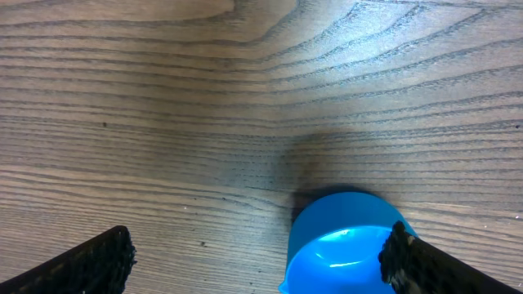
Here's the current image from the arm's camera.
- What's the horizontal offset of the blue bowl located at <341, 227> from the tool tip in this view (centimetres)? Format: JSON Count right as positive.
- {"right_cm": 4.4}
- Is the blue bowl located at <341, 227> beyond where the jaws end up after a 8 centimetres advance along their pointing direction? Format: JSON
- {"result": false}
